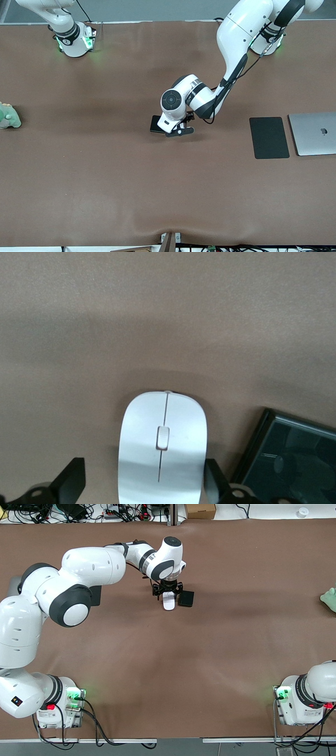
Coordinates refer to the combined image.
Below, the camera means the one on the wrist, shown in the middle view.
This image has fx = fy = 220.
camera-to-black phone located at x=291, y=460 distance:
0.137 m
lateral and vertical gripper move to the black phone located at x=291, y=460:
0.095 m right, then 0.019 m up
the white mouse located at x=163, y=455 offset left or right of the fingertips:
0.014 m right
vertical aim offset for the white mouse located at x=163, y=455, gripper frame:
0.025 m up
